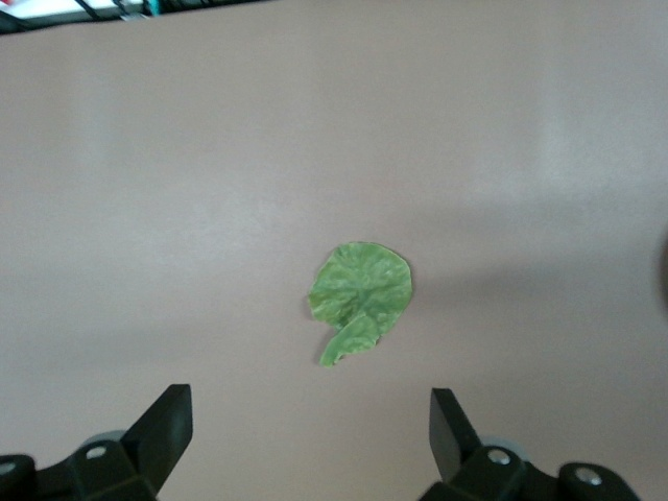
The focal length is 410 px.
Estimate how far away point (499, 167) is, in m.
0.433
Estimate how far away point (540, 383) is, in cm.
44.9
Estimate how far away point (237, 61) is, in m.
0.435
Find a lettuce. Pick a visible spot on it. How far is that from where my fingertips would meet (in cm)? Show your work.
Where the fingertips would meet: at (311, 408), depth ≈ 16.4 cm
Lettuce: at (360, 296), depth ≈ 44.4 cm
Ahead = object depth − fingertip depth = 44.4 − 16.4 = 28.0 cm
Right of the fingertips ≈ 3.6 cm
Down from the fingertips ≈ -1.6 cm
Distance = √(ahead² + right² + down²) = √(28.0² + 3.6² + (-1.6)²) = 28.3 cm
